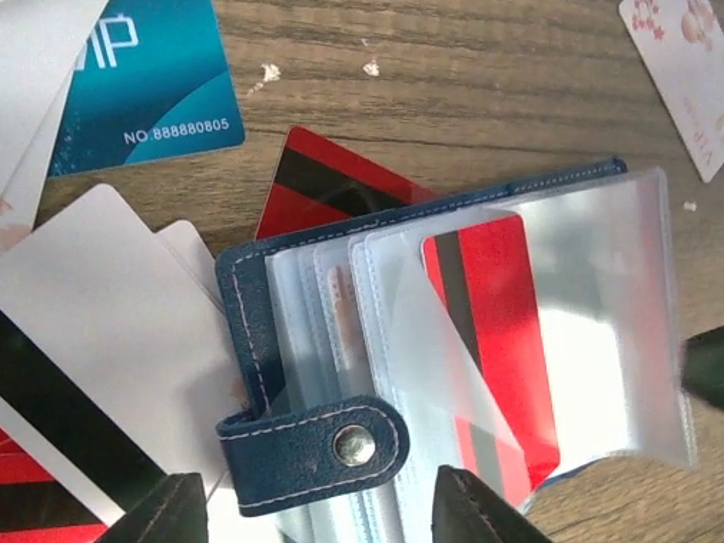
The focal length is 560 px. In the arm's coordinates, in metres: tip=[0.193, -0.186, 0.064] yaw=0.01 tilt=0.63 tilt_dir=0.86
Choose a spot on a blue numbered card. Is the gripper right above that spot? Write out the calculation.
Blue numbered card: pixel (150, 98)
Going straight down, the gripper lands at: (250, 455)
Error right in the image ≈ -0.019 m
Error up in the image ≈ 0.086 m
Image right, in the arm's axes = (cos(yaw), sin(yaw)) = (cos(0.01), sin(0.01)) = (1.000, 0.010)
Image up, in the arm's axes = (-sin(yaw), cos(yaw)) = (-0.010, 1.000)
Move = error right * image right + error up * image up = -0.019 * (1.000, 0.010) + 0.086 * (-0.010, 1.000) = (-0.020, 0.086) m
New position = tip + move = (0.193, -0.186) + (-0.020, 0.086) = (0.173, -0.100) m
Distance to move = sqrt((-0.020)^2 + 0.086^2) = 0.088 m
Lined up (within 0.02 m)? 0.088 >= 0.02, so no
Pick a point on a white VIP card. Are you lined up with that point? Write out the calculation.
White VIP card: pixel (670, 16)
Going straight down, the gripper lands at: (250, 455)
Error right in the image ≈ 0.189 m
Error up in the image ≈ 0.153 m
Image right, in the arm's axes = (cos(yaw), sin(yaw)) = (cos(0.01), sin(0.01)) = (1.000, 0.010)
Image up, in the arm's axes = (-sin(yaw), cos(yaw)) = (-0.010, 1.000)
Move = error right * image right + error up * image up = 0.189 * (1.000, 0.010) + 0.153 * (-0.010, 1.000) = (0.187, 0.155) m
New position = tip + move = (0.193, -0.186) + (0.187, 0.155) = (0.380, -0.031) m
Distance to move = sqrt(0.187^2 + 0.155^2) = 0.243 m
Lined up (within 0.02 m)? 0.243 >= 0.02, so no
